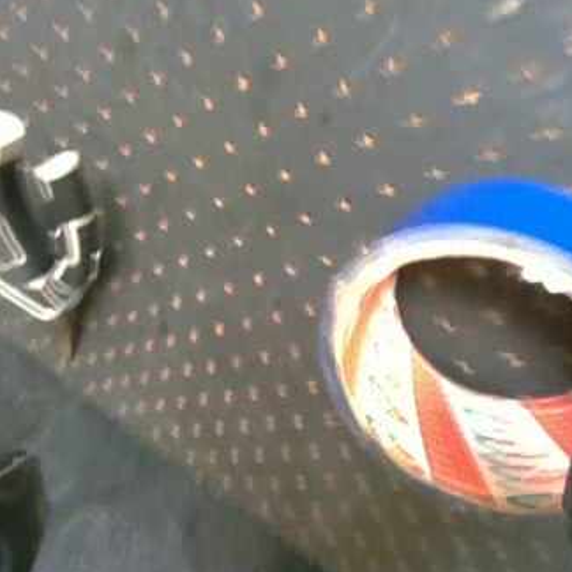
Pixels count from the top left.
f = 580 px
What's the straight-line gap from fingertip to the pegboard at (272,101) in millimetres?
Around 136 millimeters.
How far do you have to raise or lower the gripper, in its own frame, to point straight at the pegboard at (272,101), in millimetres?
Up: 34 millimeters.
